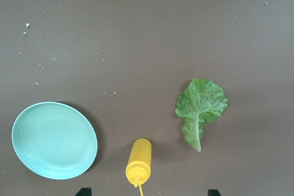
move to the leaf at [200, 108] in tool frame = 3.9 in to the right, 2.2 in up, 12.2 in forward
